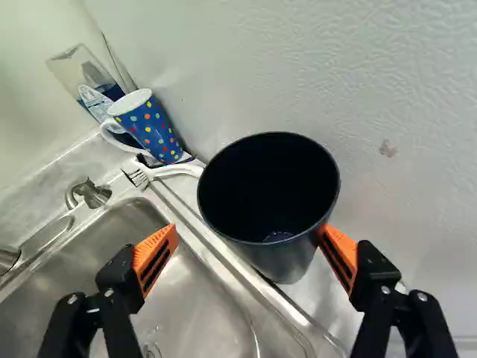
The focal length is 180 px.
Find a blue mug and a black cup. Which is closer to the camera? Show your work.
Blue mug: pixel (138, 112), depth ≈ 31.0 cm
Black cup: pixel (269, 189), depth ≈ 16.8 cm
Depths: 16.8 < 31.0
Answer: black cup
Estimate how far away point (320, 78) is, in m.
0.108
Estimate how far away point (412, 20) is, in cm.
6.5
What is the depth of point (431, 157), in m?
0.093
